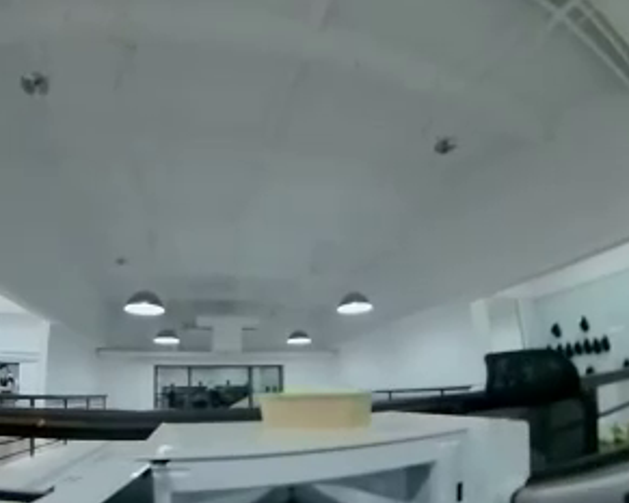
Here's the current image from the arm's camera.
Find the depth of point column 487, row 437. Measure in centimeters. roughly 32.2 centimeters
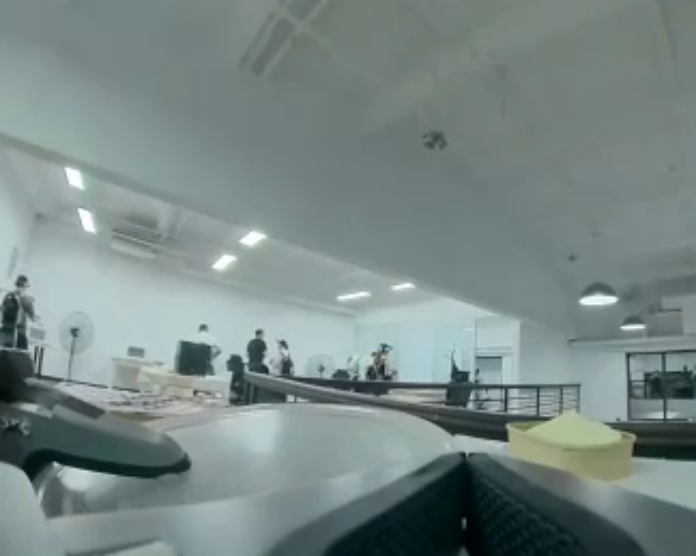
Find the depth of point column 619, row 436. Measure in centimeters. roughly 25.7 centimeters
